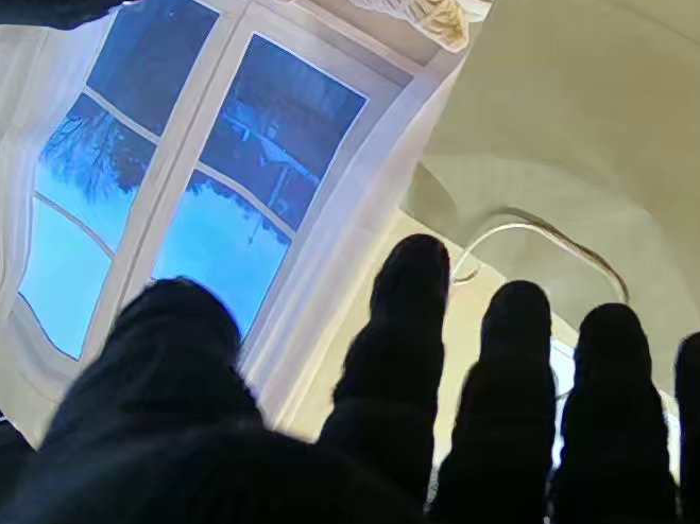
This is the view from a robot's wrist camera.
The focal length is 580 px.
**Question:** Report the point-to-point distance between the surface at <504, 107> and the surface at <217, 154>. No need to be exact.
**Answer:** It comes to 66 centimeters.

**Question:** Of the surface at <62, 279> and the surface at <581, 199>, which one is farther from the camera?
**Answer:** The more distant is the surface at <62, 279>.

**Question:** Can you see whether the surface at <676, 237> or the surface at <54, 48> is farther from the camera?
**Answer:** the surface at <54, 48>

**Question:** Need the closer of the surface at <504, 107> and the surface at <157, 208> to the camera.
**Answer:** The surface at <504, 107> is nearer the lens.

**Question:** What depth would a depth sensor at the camera report for the surface at <217, 154>? No need to be exact.
**Answer:** 91 centimeters from the camera.

